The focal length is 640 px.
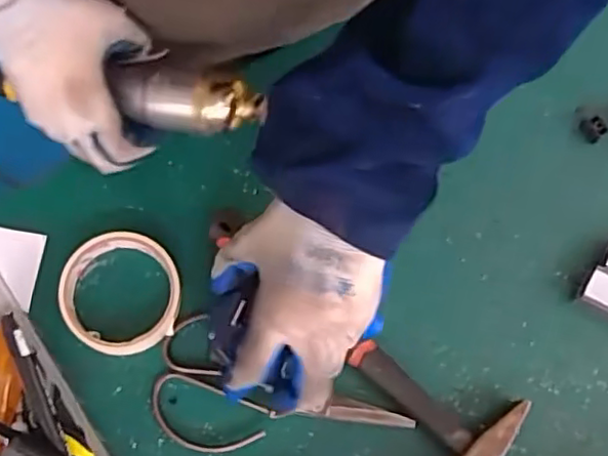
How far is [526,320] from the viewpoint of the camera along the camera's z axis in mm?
495

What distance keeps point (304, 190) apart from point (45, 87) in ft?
0.62

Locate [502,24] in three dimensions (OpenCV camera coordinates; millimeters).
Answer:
(92, -95, 348)

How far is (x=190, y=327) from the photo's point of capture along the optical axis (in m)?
0.46

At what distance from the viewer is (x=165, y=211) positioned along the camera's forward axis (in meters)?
0.49

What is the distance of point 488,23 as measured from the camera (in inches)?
13.74

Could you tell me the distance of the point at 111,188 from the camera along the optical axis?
494 mm

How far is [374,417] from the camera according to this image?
0.45 m

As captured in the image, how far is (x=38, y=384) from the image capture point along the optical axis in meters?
0.40

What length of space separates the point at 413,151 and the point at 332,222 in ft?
0.18

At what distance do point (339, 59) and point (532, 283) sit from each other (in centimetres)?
23.7

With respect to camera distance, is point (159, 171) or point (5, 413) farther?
point (159, 171)

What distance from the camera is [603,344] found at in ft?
1.61

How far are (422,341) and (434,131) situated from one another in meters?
0.18

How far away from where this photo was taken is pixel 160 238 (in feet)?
1.59

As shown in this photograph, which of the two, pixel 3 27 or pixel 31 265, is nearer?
pixel 3 27

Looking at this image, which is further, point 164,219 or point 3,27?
point 164,219

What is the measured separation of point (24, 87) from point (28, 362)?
0.610 ft

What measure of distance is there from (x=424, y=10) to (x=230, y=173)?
0.20 metres

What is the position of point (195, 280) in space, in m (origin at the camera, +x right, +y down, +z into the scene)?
(-0.082, 0.039, 0.472)

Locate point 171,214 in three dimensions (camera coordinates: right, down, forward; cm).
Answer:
(-10.3, -1.0, 49.2)
